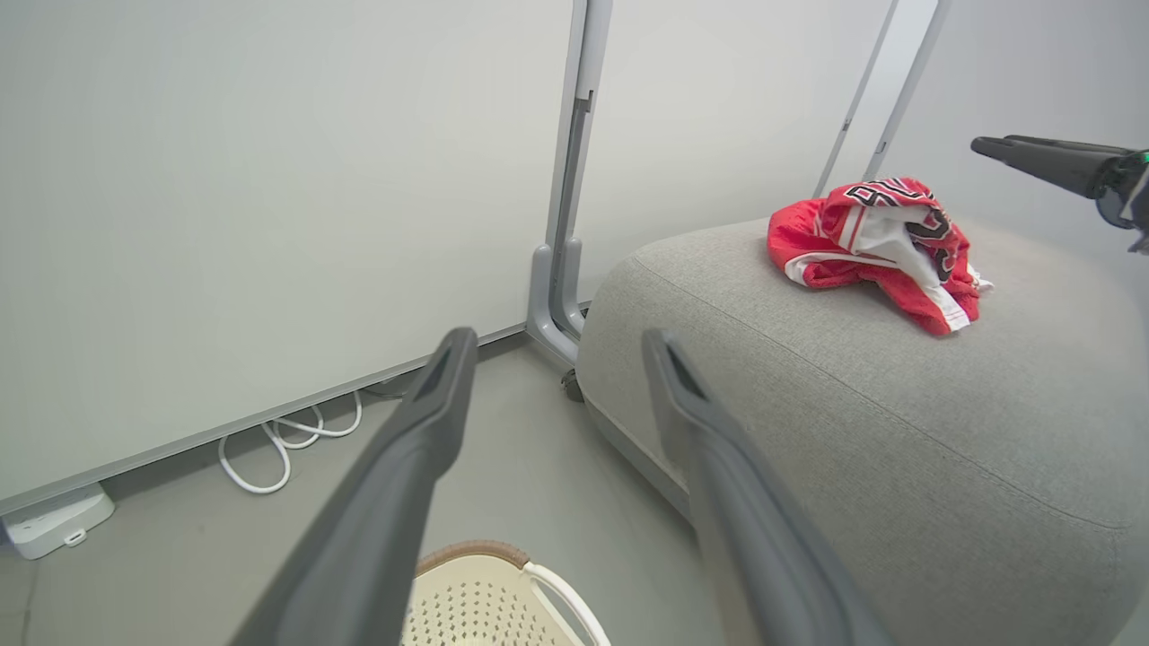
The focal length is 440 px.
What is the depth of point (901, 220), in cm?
41.4
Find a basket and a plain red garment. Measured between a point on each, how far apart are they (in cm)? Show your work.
Basket: at (480, 602), depth ≈ 41.8 cm
Plain red garment: at (875, 234), depth ≈ 42.7 cm
Difference across the image ≈ 53.0 cm
Depth difference = 42.7 - 41.8 = 0.9 cm
Total distance = √(difference across the image² + depth difference²) = √(53.0² + 0.9²) = 53.0 cm
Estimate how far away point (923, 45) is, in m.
1.15
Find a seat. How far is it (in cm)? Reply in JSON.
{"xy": [951, 445], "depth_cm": 33.0}
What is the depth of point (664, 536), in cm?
60.4
